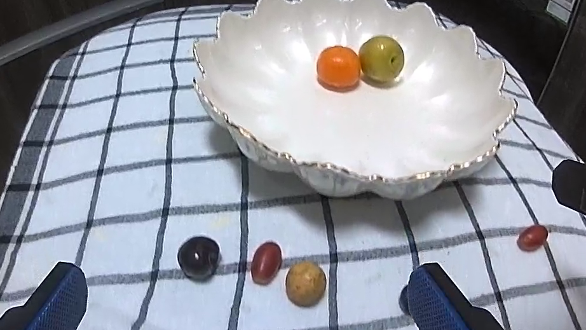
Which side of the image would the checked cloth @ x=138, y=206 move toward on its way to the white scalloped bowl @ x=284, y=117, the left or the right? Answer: right
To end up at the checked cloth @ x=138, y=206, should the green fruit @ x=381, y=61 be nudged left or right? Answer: left
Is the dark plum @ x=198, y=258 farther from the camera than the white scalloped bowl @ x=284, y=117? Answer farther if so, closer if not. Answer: closer
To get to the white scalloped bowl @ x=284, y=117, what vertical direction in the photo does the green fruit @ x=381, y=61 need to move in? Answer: down
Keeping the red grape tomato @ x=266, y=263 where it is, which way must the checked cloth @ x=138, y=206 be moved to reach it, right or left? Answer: right
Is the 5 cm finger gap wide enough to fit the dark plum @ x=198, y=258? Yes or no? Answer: yes
